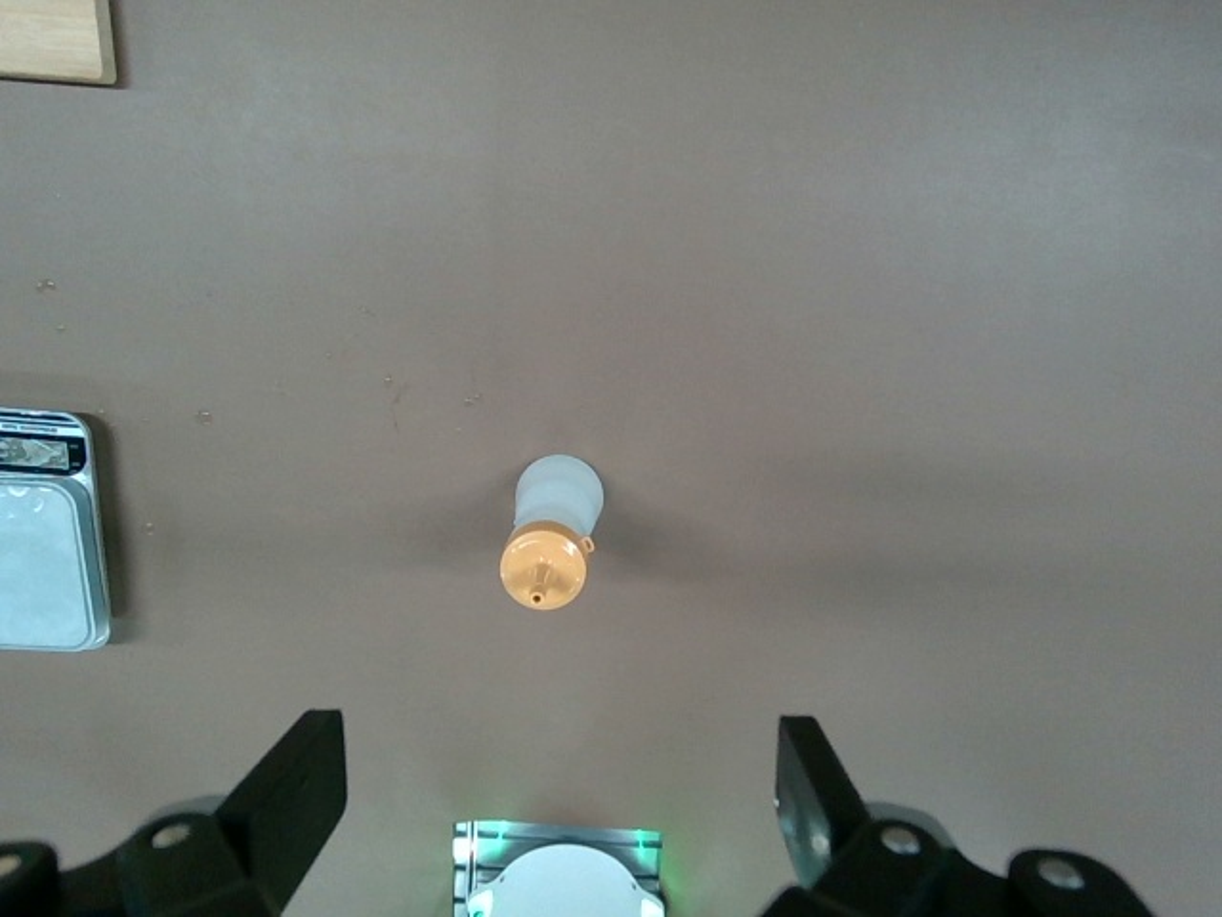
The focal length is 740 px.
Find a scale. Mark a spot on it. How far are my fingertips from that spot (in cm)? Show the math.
Where the fingertips would meet: at (567, 731), depth ≈ 16.4 cm
Scale: at (52, 564), depth ≈ 58.1 cm
Forward = object depth - fingertip depth = 58.1 - 16.4 = 41.7 cm
Right of the fingertips ≈ -43.7 cm
Down from the fingertips ≈ 2.2 cm
Total distance = sqrt(forward^2 + right^2 + down^2) = sqrt(41.7^2 + (-43.7)^2 + 2.2^2) = 60.4 cm
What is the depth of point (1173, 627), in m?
0.645
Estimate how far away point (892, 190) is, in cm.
54.8
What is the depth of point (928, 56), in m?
0.524
